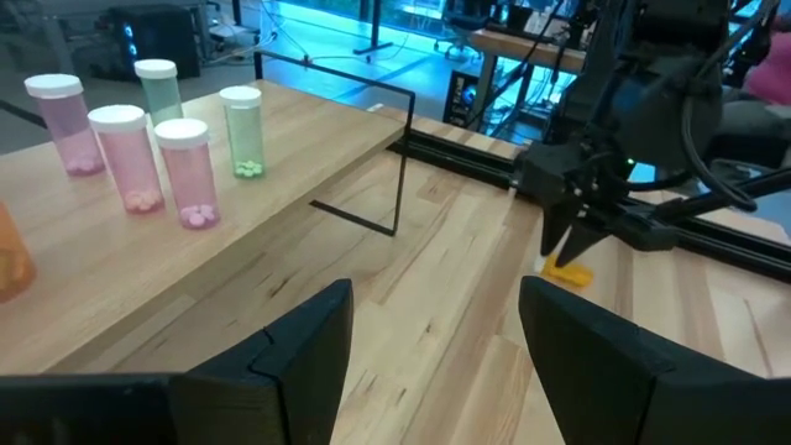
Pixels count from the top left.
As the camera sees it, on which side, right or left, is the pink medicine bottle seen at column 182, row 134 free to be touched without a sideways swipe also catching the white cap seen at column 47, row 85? Right.
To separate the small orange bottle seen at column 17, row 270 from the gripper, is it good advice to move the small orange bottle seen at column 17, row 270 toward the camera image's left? Yes.
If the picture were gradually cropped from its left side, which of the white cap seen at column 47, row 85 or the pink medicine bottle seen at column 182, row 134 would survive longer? The pink medicine bottle.
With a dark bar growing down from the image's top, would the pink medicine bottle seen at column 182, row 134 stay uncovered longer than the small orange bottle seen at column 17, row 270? No.
